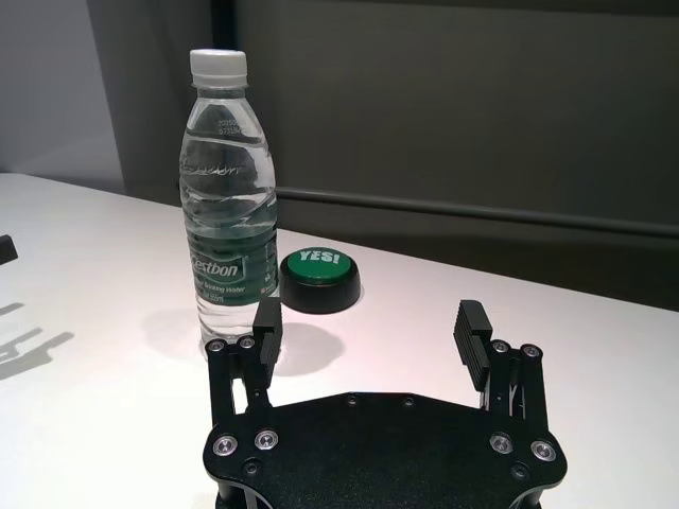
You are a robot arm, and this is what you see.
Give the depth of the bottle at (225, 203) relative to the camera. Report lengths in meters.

0.264

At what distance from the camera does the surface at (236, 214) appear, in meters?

0.269

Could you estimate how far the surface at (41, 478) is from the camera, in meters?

0.252

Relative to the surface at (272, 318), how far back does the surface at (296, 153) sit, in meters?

0.850

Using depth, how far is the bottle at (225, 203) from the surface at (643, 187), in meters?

0.962

